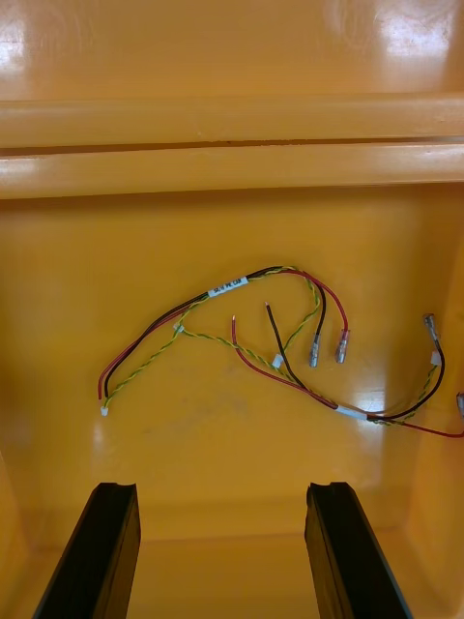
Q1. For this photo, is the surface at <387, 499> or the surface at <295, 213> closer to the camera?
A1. the surface at <295, 213>

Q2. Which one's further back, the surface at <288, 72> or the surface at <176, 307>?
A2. the surface at <176, 307>

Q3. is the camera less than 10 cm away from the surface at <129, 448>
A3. no

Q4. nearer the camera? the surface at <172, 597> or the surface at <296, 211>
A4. the surface at <296, 211>

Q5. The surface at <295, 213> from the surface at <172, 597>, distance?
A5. 27.3 cm

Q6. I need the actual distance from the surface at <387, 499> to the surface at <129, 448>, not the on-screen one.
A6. 20.3 cm

